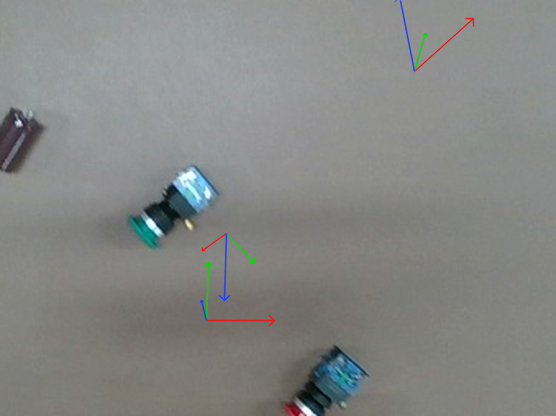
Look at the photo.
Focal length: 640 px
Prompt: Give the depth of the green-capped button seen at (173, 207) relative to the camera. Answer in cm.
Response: 54.9 cm

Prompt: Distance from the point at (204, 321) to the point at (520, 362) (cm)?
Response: 31.0 cm

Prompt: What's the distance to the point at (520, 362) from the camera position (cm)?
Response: 64.6 cm

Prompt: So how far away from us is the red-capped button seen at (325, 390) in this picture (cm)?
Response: 58.9 cm

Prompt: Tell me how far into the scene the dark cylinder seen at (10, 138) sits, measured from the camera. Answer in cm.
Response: 51.9 cm

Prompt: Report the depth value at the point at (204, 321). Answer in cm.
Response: 59.0 cm

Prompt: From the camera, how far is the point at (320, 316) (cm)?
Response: 60.8 cm

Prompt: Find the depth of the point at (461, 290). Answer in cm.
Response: 62.7 cm

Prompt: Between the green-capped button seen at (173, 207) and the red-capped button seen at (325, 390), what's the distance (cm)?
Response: 21.9 cm

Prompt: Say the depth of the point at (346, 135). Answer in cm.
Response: 59.0 cm

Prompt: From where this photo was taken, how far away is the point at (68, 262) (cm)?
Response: 56.3 cm

